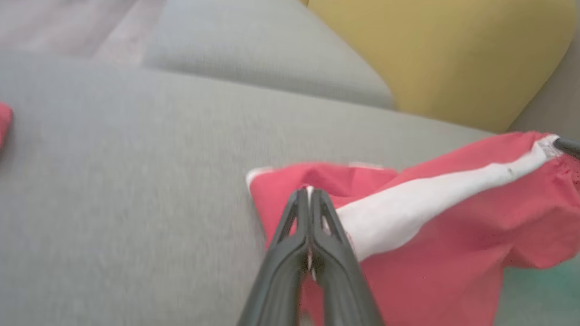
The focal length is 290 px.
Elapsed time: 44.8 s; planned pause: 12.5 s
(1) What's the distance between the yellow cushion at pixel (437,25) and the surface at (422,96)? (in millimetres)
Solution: 165
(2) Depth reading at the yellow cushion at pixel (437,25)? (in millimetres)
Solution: 657
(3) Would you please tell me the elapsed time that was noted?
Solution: 44.8 s
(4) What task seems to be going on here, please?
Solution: Handling or folding a cloth item
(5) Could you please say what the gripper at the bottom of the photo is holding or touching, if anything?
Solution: It appears to be gripping or touching the red and white fabric.
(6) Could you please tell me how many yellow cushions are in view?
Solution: One
